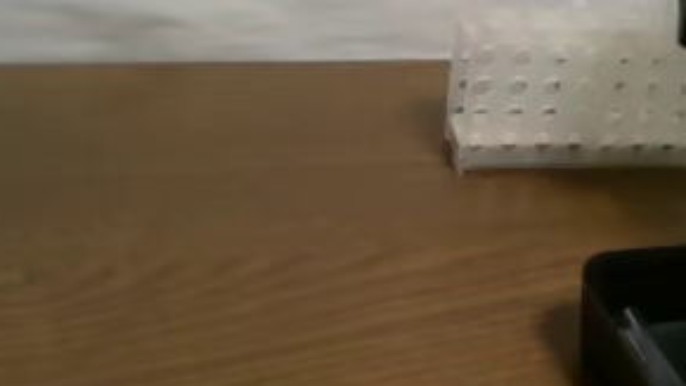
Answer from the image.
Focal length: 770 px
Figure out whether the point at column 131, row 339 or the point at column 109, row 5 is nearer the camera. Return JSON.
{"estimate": "point at column 131, row 339"}

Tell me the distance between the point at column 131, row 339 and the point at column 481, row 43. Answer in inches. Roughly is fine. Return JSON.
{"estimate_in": 10}

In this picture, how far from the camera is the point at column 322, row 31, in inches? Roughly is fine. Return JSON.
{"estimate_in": 25}

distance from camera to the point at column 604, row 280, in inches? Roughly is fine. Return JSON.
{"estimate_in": 13}

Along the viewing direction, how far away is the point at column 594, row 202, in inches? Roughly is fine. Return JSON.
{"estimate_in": 18}

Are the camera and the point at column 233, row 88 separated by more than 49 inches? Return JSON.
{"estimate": false}

